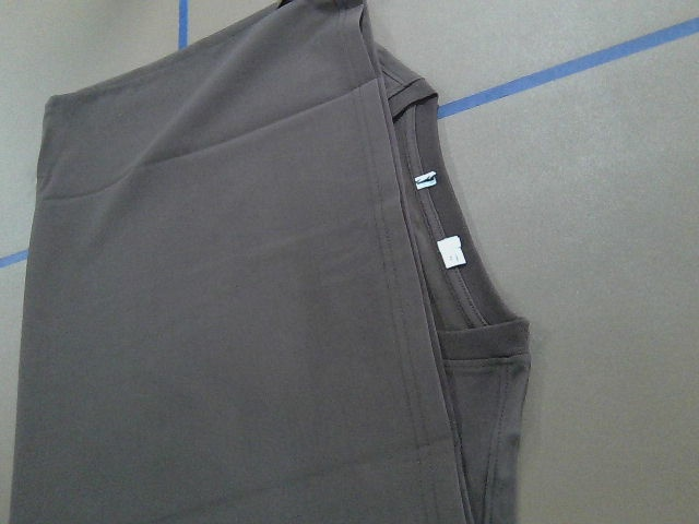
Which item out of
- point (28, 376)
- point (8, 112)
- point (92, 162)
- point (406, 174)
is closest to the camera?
point (406, 174)

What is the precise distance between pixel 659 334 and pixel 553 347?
5.1cm

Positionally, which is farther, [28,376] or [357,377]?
[28,376]

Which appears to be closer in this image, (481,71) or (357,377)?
(357,377)

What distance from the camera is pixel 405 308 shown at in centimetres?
30.5

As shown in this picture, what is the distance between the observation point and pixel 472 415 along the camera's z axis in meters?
0.273

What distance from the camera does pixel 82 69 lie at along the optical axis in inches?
20.66

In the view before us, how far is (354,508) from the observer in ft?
0.914

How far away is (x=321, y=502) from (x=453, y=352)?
0.114 meters

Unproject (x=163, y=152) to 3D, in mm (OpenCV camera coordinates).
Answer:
(-161, -93, 434)

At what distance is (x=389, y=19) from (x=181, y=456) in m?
0.352

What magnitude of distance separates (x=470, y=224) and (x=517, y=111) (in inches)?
3.23

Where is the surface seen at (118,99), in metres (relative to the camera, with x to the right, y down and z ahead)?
(-0.223, -0.154, 0.484)

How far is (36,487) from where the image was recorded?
360 mm

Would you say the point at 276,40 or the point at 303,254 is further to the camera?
the point at 276,40

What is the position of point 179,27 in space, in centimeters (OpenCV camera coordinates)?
(-16.5, -22.5, 48.8)

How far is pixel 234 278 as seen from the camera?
0.361m

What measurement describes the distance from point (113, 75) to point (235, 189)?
0.225 metres

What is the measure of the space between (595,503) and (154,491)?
10.25 inches

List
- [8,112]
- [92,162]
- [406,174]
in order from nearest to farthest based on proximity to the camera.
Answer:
[406,174], [92,162], [8,112]

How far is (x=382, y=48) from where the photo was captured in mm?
386

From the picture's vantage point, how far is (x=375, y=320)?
1.020 ft

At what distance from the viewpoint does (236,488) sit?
0.307 m
